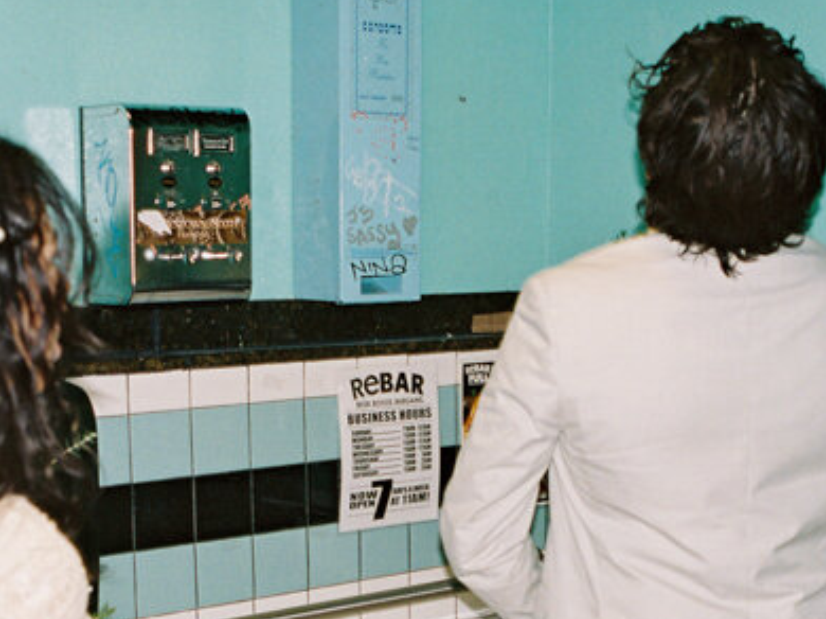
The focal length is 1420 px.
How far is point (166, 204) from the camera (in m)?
2.396
